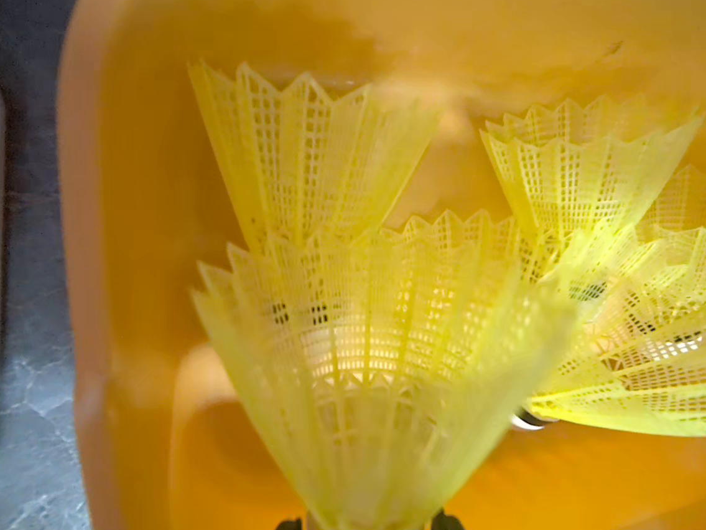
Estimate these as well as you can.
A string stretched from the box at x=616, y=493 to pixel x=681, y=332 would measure 0.06 m.
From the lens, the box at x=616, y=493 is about 0.15 m away.
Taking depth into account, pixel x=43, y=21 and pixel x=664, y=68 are 0.19 m apart.
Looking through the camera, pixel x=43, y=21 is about 0.12 m away.
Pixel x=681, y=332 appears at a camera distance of 0.16 m.
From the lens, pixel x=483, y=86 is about 0.15 m away.
